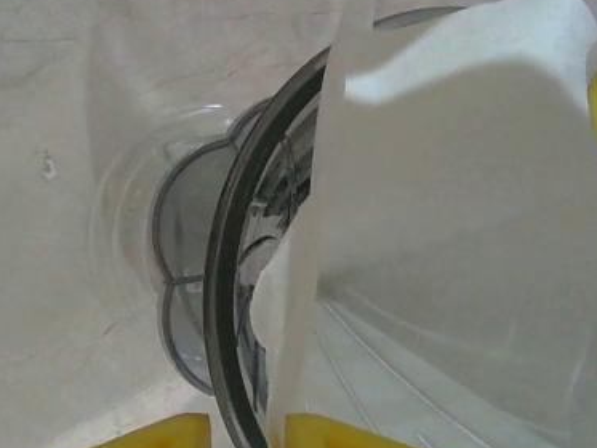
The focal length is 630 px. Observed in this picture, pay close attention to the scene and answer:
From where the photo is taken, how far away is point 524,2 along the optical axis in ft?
0.357

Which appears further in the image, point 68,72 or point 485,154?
point 68,72

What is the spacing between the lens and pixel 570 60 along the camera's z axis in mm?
115

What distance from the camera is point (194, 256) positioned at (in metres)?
0.171

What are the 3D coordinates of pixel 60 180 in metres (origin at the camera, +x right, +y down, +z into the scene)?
(-0.097, -0.018, 0.247)

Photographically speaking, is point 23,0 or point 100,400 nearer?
point 23,0

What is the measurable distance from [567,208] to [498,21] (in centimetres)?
5.1

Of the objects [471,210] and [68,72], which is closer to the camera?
[471,210]

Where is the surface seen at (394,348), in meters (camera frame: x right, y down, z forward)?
(0.024, 0.031, 0.161)

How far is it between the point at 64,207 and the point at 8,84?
0.053 meters

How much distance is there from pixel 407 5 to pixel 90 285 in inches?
7.97

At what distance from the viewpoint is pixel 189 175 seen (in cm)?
17.0

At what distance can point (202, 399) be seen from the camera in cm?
27.9

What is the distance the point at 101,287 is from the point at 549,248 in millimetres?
178

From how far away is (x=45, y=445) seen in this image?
0.250 m

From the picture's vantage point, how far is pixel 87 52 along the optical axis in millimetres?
249

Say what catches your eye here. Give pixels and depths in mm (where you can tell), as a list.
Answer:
- white coffee filter (493, 239): 151 mm
- clear dripper (226, 303)

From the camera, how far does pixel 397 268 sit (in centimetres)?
16.2
